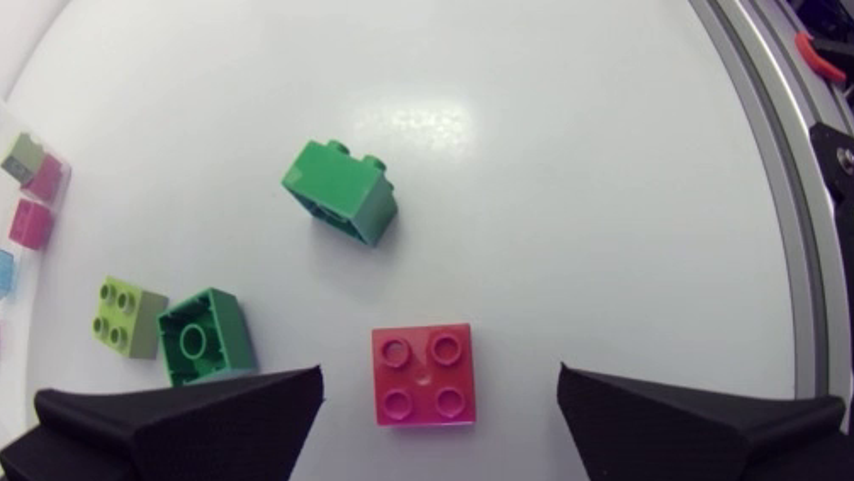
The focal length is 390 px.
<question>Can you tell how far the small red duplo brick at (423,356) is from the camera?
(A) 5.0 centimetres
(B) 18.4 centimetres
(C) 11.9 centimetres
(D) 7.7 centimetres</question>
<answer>C</answer>
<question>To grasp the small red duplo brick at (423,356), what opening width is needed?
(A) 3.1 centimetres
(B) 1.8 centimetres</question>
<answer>A</answer>
